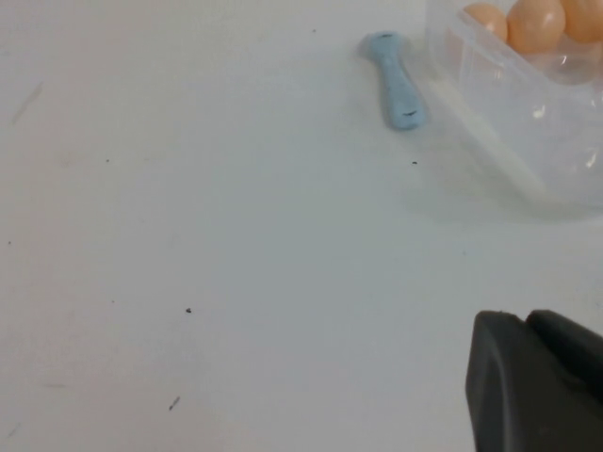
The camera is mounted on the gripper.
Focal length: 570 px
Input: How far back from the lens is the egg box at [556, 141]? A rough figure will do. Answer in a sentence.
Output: It's about 39 centimetres away.
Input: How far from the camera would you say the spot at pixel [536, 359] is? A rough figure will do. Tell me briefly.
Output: Approximately 9 centimetres.
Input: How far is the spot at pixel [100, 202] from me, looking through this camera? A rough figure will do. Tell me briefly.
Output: Somewhere near 39 centimetres.
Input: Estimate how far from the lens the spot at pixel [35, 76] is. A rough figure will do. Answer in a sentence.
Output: I'd say 53 centimetres.
